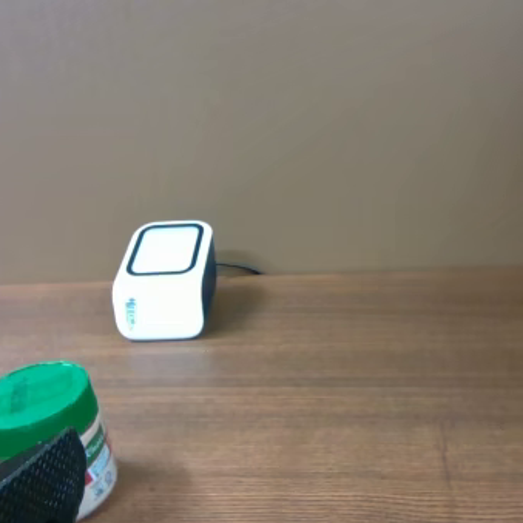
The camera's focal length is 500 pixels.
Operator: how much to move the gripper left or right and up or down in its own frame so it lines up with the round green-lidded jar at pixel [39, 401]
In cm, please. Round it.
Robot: 17cm to the left; 12cm down
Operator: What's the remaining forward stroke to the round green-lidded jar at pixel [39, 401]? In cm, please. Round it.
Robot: ~16cm
